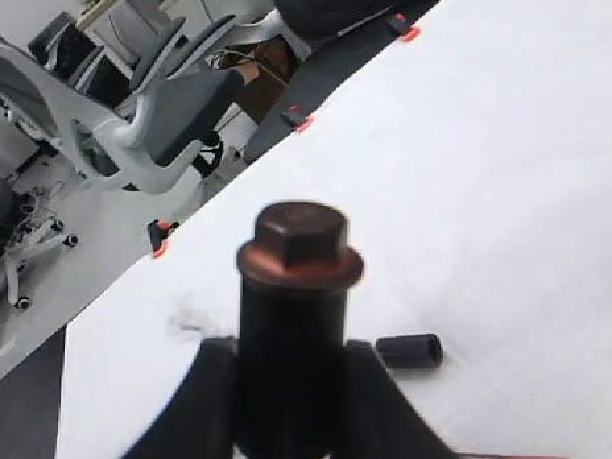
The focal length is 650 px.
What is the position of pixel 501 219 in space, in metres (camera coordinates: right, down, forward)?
(0.114, -0.006, 0.381)

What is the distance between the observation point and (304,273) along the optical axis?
0.330 feet

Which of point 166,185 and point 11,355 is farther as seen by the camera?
point 11,355

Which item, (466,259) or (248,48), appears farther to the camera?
(248,48)

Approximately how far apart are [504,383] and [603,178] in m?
0.13

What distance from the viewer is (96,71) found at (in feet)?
6.19

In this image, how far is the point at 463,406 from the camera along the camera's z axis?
12.35 inches

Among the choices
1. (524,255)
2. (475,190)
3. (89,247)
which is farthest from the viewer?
(89,247)

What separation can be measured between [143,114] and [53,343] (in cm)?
96.1

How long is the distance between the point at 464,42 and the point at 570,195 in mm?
227

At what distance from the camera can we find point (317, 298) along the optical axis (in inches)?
3.96

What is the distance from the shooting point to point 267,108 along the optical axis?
2029 millimetres

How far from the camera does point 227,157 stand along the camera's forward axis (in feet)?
6.70

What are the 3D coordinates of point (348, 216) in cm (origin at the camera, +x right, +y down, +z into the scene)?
(3.2, -0.9, 47.6)

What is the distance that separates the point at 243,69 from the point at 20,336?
1.13 m

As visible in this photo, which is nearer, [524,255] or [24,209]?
[524,255]

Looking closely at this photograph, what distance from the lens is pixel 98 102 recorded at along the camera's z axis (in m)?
1.52

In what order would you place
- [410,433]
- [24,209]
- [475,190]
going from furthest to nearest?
[24,209], [475,190], [410,433]

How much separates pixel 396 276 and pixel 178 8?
189.3 cm

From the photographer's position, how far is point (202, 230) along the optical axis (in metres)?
0.60

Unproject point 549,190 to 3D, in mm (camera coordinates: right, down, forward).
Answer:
(138, -22, 374)

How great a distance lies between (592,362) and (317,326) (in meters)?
0.23

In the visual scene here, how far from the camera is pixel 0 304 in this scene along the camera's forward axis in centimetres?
240.1
